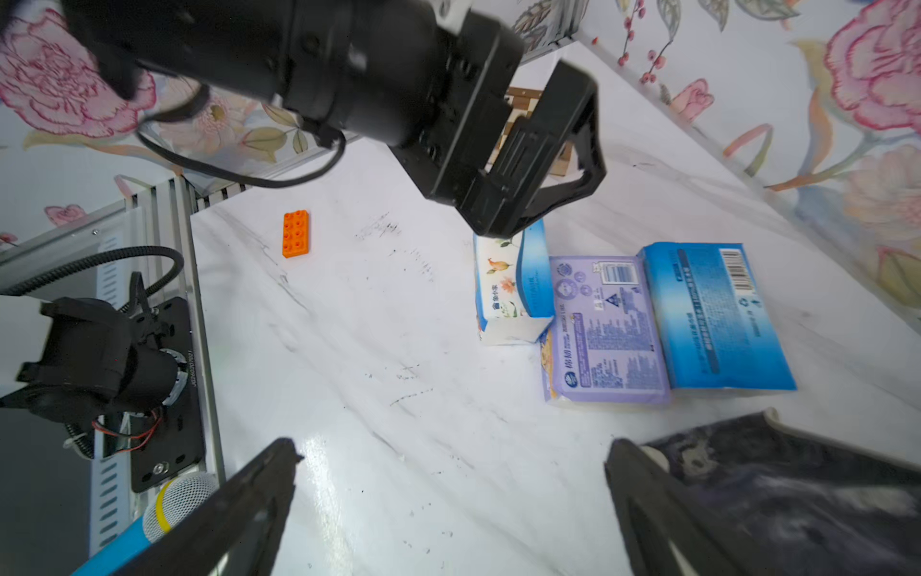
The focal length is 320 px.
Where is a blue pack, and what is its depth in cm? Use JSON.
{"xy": [721, 344], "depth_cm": 27.9}
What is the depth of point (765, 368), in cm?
27.1
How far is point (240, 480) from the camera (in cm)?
7.7
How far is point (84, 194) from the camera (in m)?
0.477
